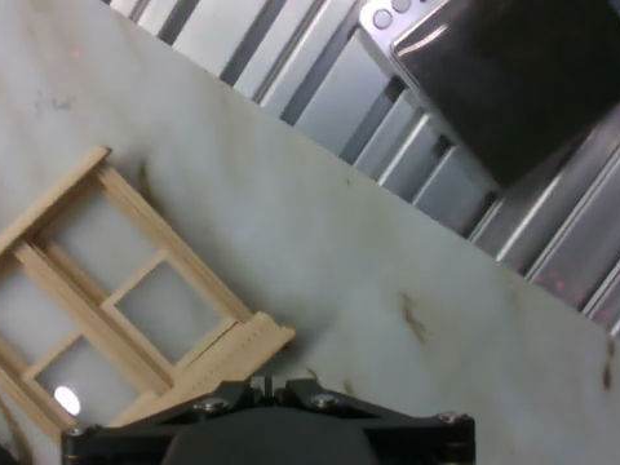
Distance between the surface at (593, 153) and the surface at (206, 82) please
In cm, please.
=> around 21.8 centimetres
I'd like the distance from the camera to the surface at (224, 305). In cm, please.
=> around 32.3 centimetres
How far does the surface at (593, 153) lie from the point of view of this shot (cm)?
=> around 33.3 centimetres
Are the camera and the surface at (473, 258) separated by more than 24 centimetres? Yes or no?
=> yes
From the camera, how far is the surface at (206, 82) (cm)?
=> around 31.9 centimetres
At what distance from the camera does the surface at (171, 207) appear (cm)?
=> around 32.7 centimetres
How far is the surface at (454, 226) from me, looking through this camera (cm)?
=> around 33.6 centimetres
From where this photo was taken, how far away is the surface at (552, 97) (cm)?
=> around 31.7 centimetres
